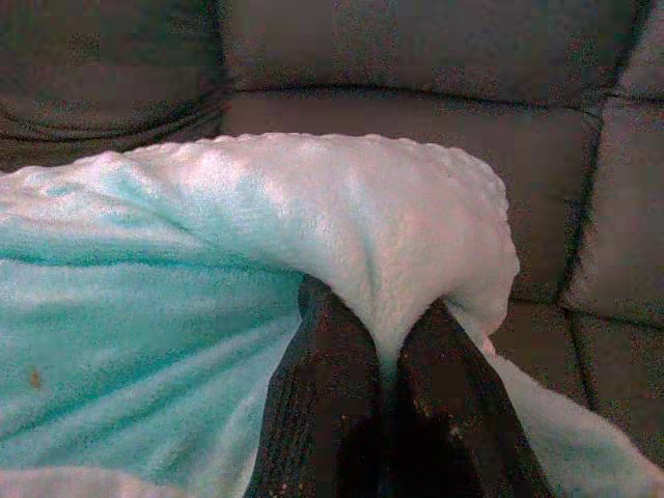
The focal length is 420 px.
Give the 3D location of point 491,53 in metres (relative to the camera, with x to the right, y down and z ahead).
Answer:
(0.186, -0.225, 0.492)

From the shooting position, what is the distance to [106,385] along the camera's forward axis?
0.10 meters

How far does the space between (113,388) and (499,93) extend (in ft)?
1.78

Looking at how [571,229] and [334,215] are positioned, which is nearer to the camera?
[334,215]

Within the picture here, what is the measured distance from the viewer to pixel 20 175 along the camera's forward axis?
13.6 cm

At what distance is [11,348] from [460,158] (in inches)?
5.53

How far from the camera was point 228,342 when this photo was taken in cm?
10.3

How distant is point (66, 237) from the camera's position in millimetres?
103

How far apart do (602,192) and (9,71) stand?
2.696 feet

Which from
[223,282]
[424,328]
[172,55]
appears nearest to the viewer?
[424,328]

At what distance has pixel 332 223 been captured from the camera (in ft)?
0.26

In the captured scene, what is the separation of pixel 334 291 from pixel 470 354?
2.5cm

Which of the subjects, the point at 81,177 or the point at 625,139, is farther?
the point at 625,139

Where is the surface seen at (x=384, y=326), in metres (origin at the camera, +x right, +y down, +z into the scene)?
(0.009, 0.014, 0.070)

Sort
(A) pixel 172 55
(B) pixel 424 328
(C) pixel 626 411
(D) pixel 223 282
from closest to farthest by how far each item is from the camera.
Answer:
1. (B) pixel 424 328
2. (D) pixel 223 282
3. (C) pixel 626 411
4. (A) pixel 172 55

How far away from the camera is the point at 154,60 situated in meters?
0.59

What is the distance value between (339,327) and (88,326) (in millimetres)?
64

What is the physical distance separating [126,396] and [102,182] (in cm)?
5.7

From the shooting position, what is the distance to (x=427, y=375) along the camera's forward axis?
0.06 meters

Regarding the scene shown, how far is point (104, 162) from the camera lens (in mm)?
116

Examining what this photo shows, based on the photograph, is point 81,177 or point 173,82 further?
point 173,82

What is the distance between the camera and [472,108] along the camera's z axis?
1.760 feet

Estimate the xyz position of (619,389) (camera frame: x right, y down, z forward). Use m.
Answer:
(0.315, 0.159, 0.458)
